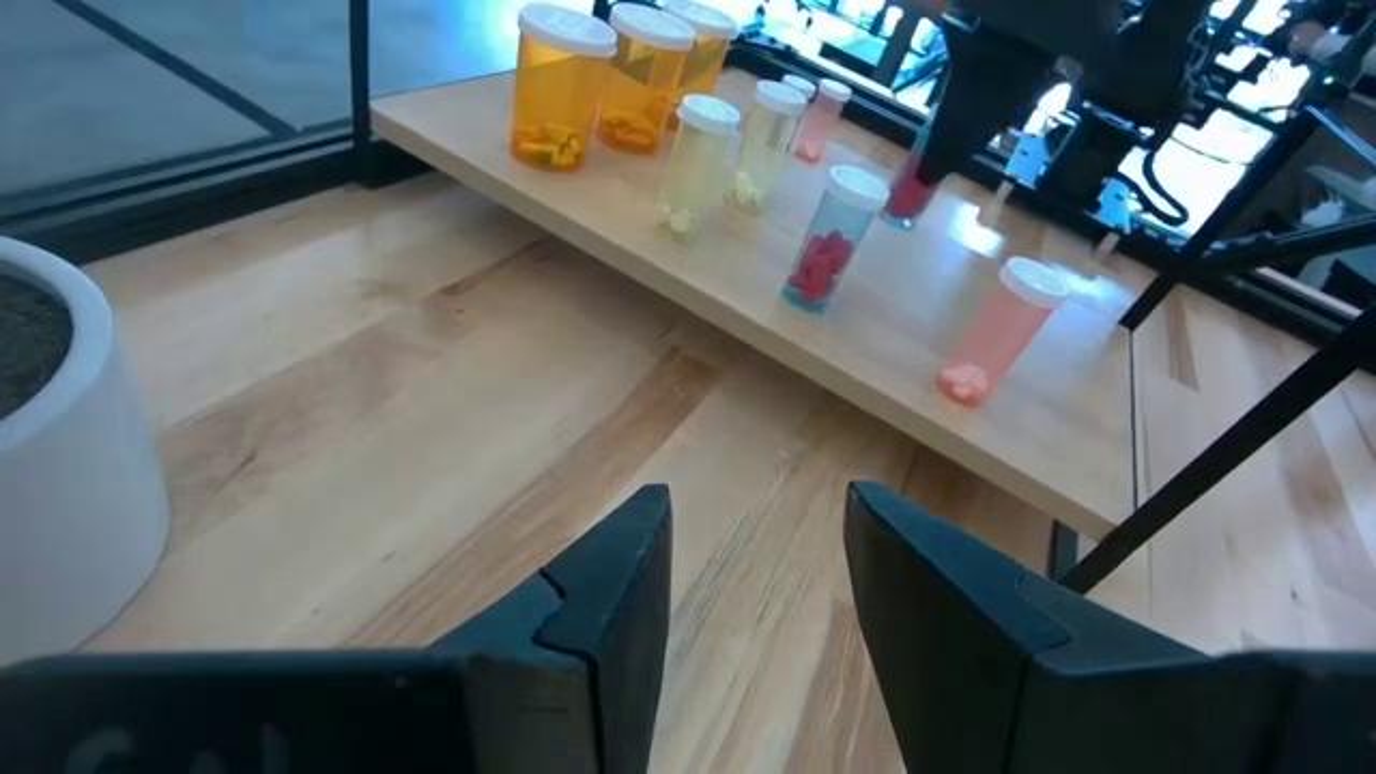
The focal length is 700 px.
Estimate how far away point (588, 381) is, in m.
0.298
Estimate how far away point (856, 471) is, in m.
0.306
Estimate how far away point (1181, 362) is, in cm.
49.2
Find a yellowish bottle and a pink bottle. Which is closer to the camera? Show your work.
Yellowish bottle: pixel (710, 119), depth ≈ 29.2 cm
Pink bottle: pixel (1028, 291), depth ≈ 26.4 cm
Comparison: 26.4 < 29.2
Answer: pink bottle
